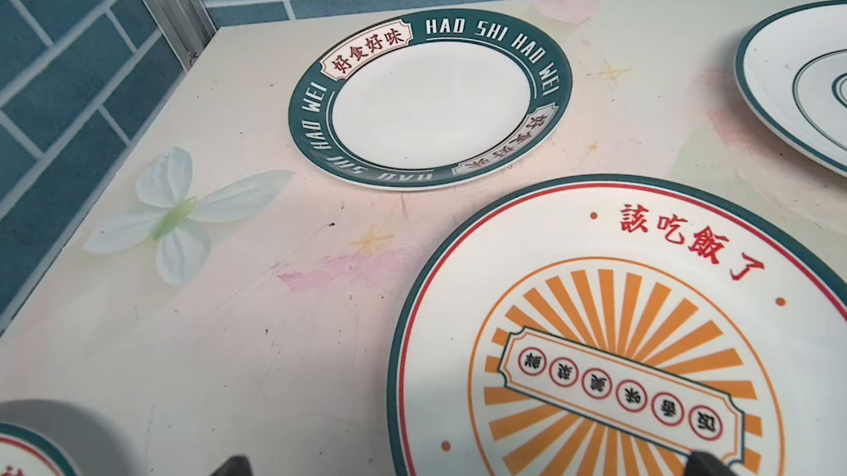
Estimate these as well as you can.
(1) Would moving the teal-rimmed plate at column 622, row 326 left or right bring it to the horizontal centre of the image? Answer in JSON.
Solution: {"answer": "left"}
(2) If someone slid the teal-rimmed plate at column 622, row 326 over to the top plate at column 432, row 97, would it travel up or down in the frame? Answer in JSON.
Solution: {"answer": "up"}
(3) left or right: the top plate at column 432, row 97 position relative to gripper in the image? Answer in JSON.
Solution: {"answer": "left"}
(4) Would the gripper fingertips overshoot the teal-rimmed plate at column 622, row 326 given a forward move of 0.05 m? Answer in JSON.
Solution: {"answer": false}
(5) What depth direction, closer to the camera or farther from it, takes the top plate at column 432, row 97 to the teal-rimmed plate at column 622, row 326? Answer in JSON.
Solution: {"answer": "closer"}
